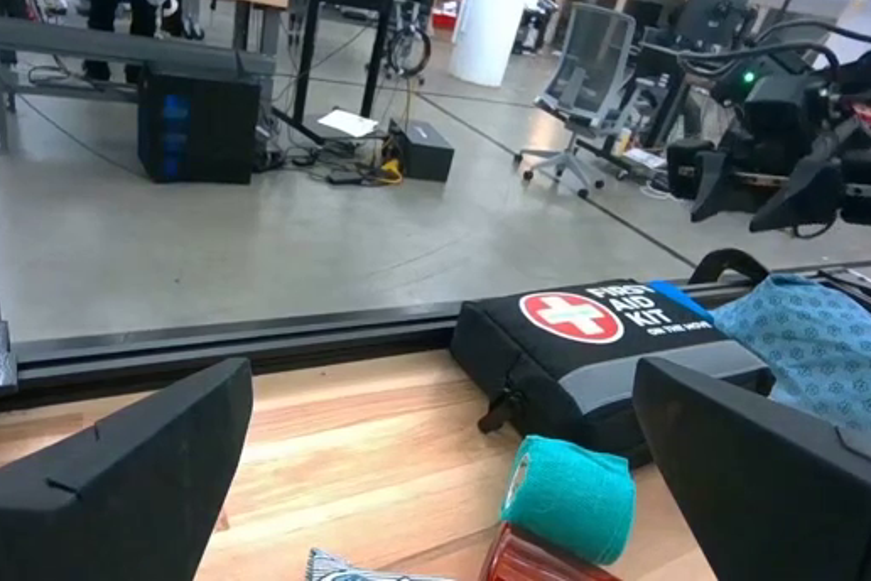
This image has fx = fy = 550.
Q: Exercise: find the lateral displacement from the fingertips to the teal roll.
A: right: 69 millimetres
Q: Along the tool's pointing axis, how far past the tip is the teal roll?
A: about 107 millimetres
Q: Is the blue patterned cloth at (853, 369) positioned to the left or right of the gripper in this frame?
A: right
Q: How far in front of the tool tip does the blue patterned cloth sit along the approach axis, ignoring sideways offset?
A: about 266 millimetres
